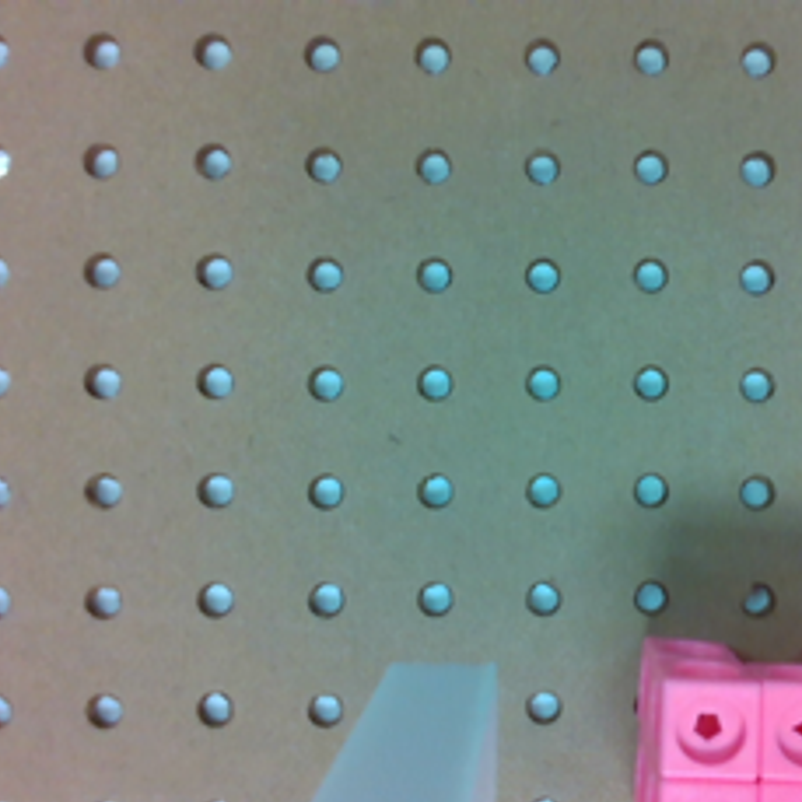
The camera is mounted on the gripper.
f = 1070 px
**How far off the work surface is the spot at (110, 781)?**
0.0 centimetres

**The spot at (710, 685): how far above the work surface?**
3.9 centimetres

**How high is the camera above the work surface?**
25.1 centimetres

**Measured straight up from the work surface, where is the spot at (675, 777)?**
4.0 centimetres

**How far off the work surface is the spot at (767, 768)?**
3.9 centimetres

